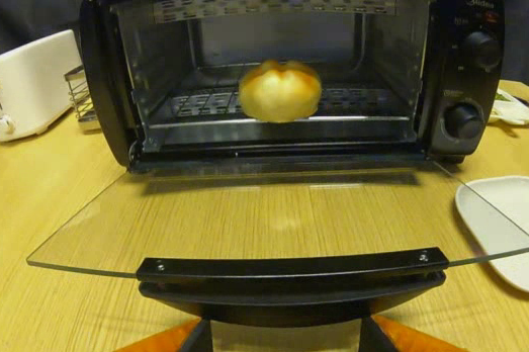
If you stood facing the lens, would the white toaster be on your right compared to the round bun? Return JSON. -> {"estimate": "yes"}
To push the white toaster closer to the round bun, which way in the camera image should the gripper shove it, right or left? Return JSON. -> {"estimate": "right"}
